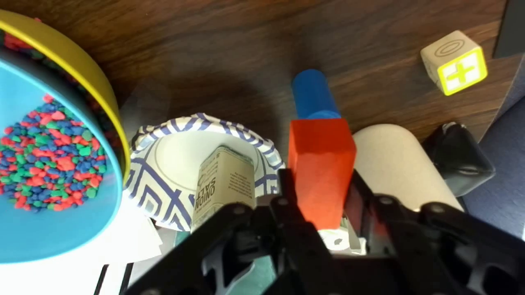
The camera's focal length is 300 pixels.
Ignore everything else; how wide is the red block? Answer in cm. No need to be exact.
3 cm.

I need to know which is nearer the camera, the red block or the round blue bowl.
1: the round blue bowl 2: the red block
2: the red block

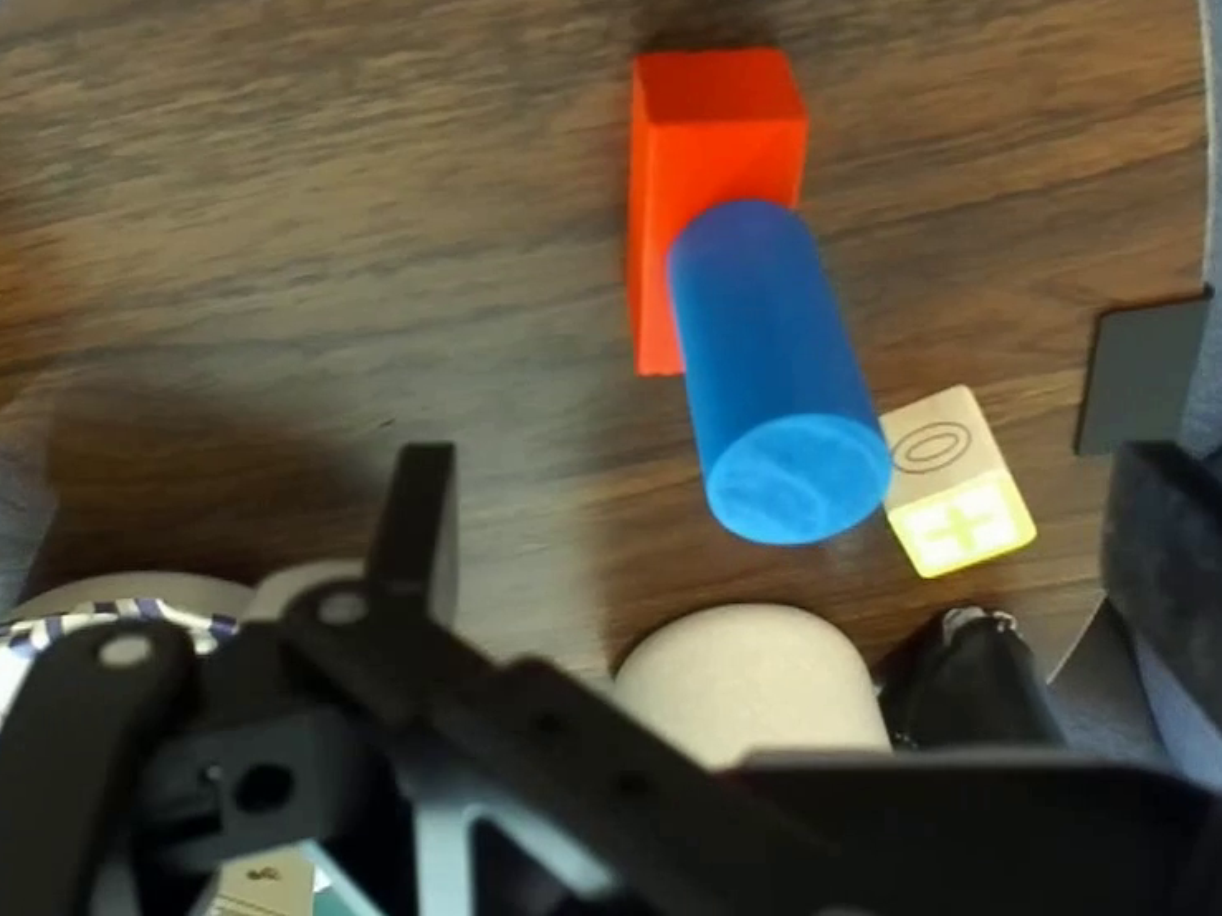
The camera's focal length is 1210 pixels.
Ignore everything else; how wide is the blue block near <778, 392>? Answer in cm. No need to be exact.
3 cm.

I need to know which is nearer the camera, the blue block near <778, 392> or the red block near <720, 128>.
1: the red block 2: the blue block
2: the blue block

